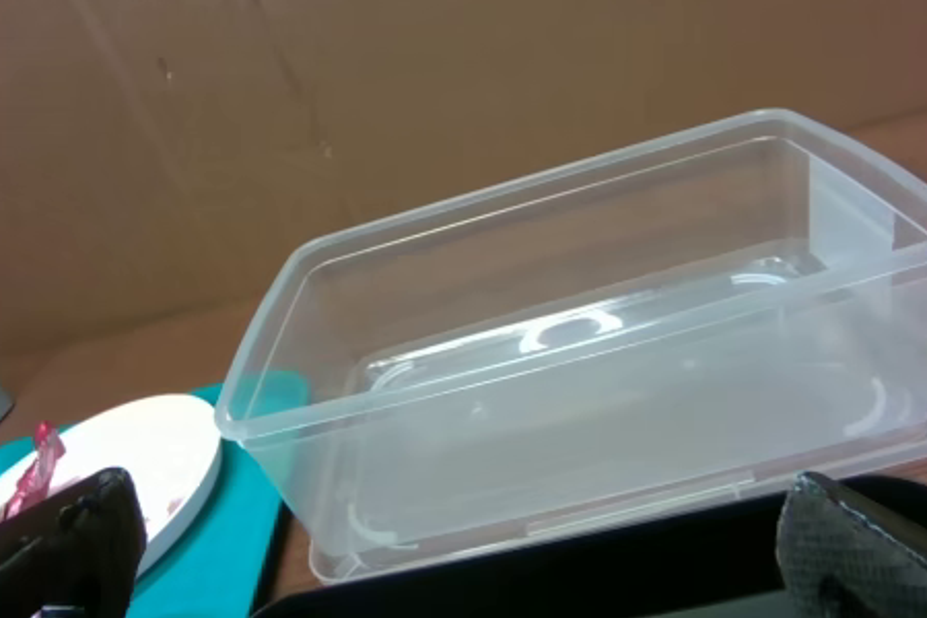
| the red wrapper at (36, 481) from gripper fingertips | 44.3 centimeters |
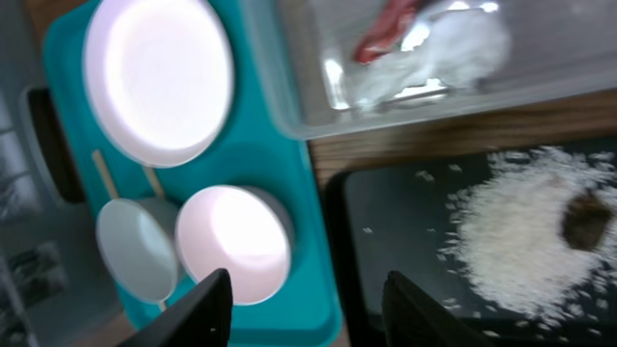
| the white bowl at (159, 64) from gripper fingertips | 32.1 centimeters |
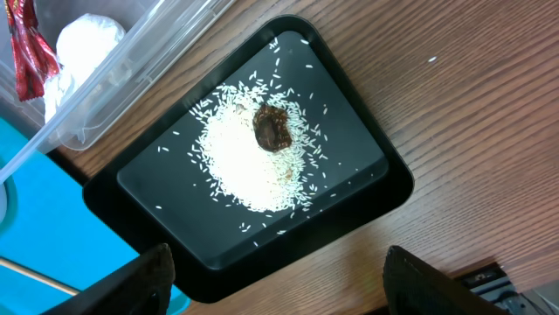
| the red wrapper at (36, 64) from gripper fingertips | 26.6 centimeters |
